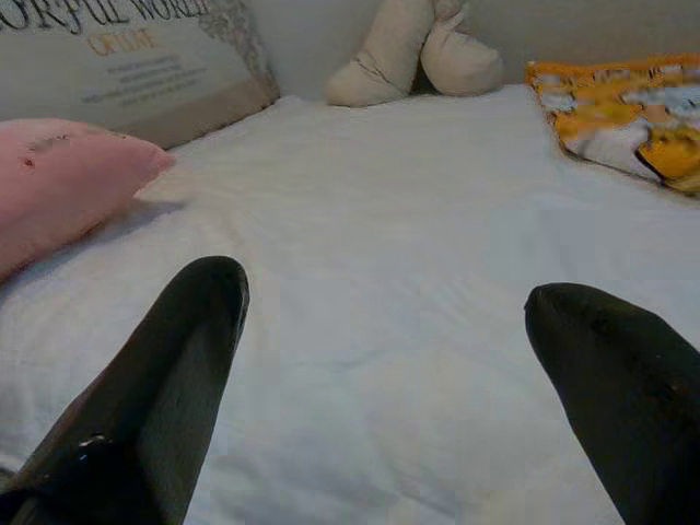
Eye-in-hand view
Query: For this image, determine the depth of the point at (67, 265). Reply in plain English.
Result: The point at (67, 265) appears at a camera distance of 51.3 cm.
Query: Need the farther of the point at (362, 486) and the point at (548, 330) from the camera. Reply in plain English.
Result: Comparing the point at (548, 330) and the point at (362, 486), the more distant object is the point at (362, 486).
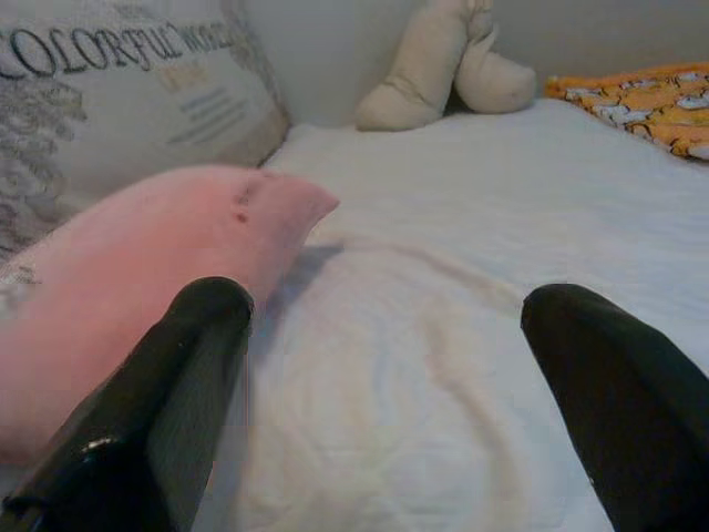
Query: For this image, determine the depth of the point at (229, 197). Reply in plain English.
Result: The point at (229, 197) appears at a camera distance of 42.8 cm.
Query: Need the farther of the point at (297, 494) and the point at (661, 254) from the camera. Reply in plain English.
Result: Comparing the point at (661, 254) and the point at (297, 494), the more distant object is the point at (661, 254).
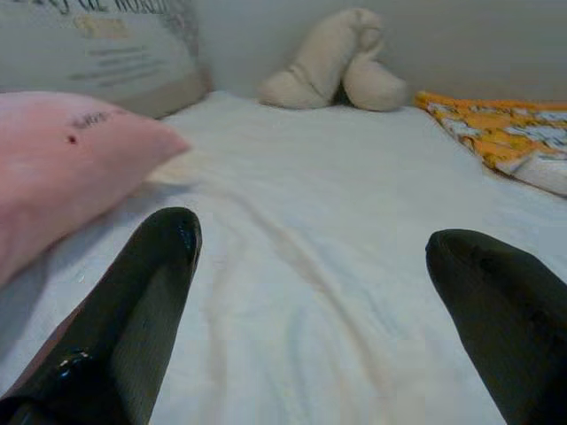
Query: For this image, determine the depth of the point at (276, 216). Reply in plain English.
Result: The point at (276, 216) appears at a camera distance of 50.2 cm.
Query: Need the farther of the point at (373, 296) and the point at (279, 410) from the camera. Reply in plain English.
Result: Comparing the point at (279, 410) and the point at (373, 296), the more distant object is the point at (373, 296).
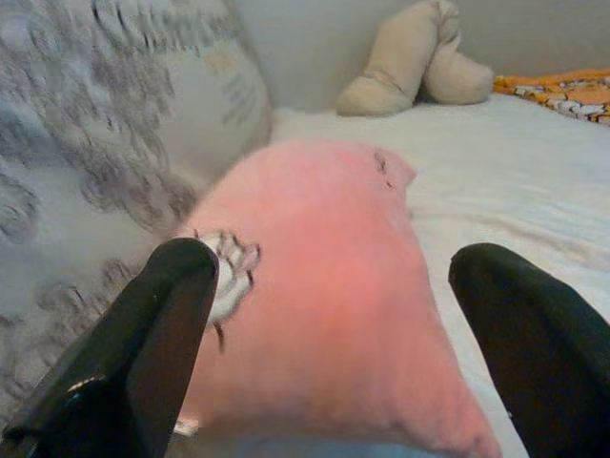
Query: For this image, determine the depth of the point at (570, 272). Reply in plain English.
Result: The point at (570, 272) appears at a camera distance of 43.6 cm.
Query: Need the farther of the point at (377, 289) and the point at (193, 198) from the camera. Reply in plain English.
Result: Comparing the point at (193, 198) and the point at (377, 289), the more distant object is the point at (193, 198).
